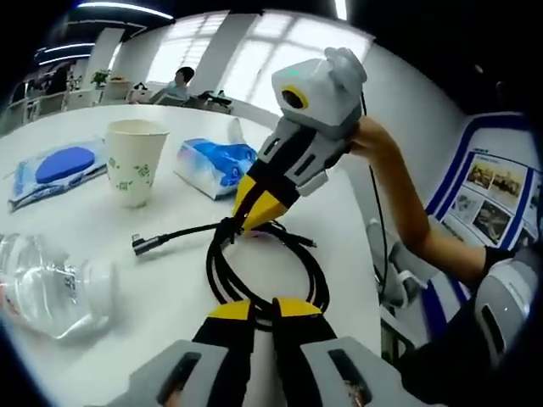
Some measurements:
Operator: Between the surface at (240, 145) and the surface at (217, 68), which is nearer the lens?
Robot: the surface at (240, 145)
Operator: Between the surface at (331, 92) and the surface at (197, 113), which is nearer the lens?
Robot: the surface at (331, 92)
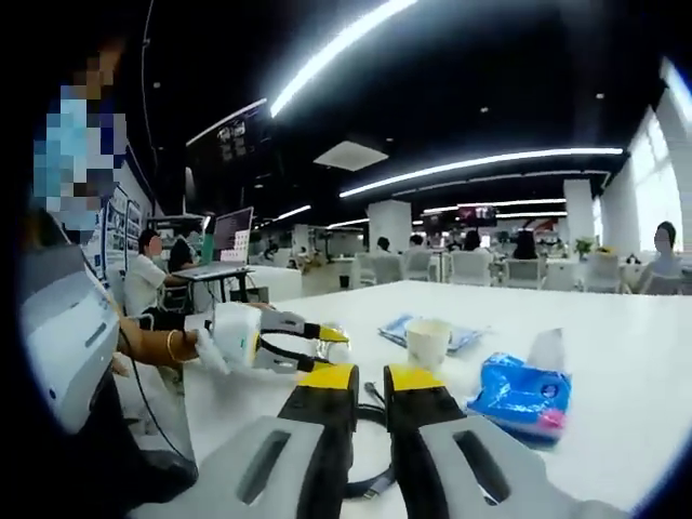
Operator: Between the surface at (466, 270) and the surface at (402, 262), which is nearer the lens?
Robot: the surface at (402, 262)
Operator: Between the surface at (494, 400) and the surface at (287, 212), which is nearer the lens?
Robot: the surface at (494, 400)
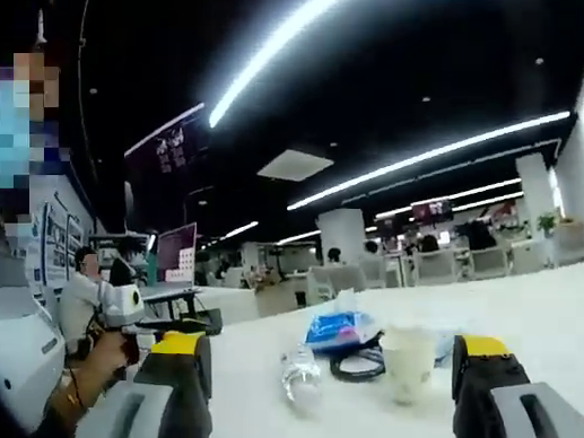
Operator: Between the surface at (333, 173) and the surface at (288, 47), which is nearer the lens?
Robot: the surface at (288, 47)
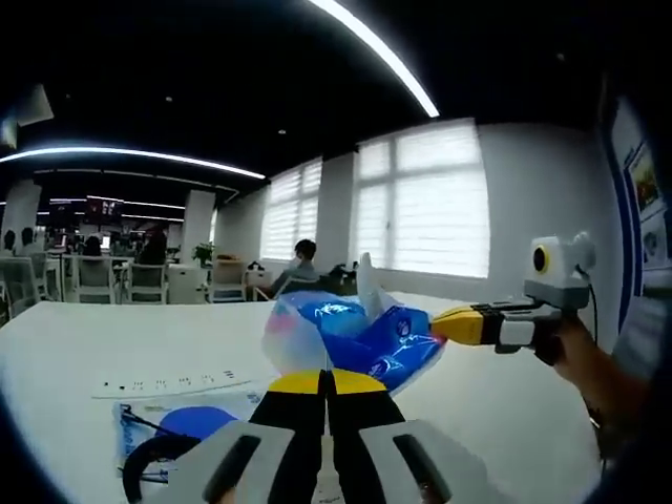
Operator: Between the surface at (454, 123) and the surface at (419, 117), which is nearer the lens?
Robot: the surface at (454, 123)
